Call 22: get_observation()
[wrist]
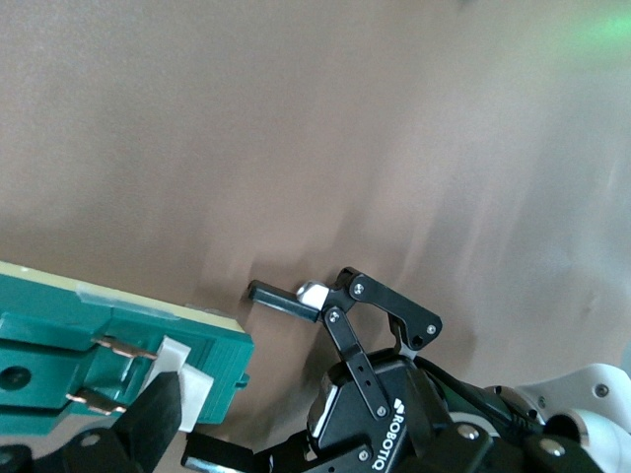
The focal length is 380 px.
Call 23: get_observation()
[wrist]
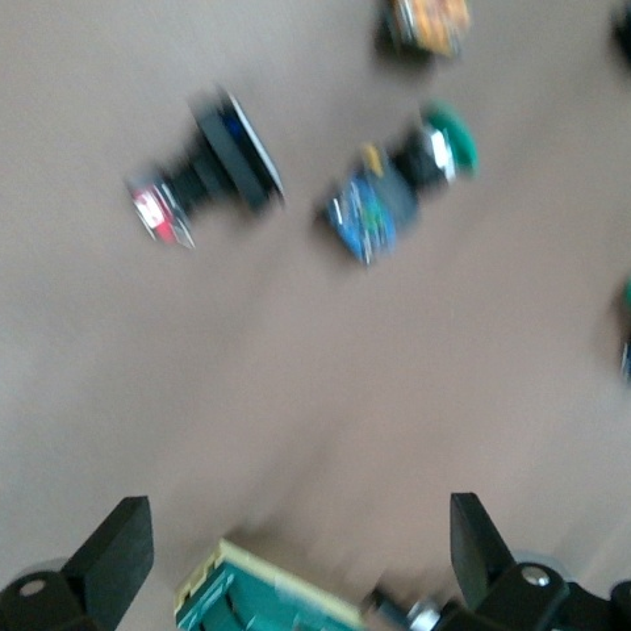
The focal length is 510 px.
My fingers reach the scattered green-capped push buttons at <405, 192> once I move 4.5 cm right, 10.9 cm up and 9.0 cm forward.
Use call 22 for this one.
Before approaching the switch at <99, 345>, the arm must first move 7.1 cm left and 2.2 cm up.
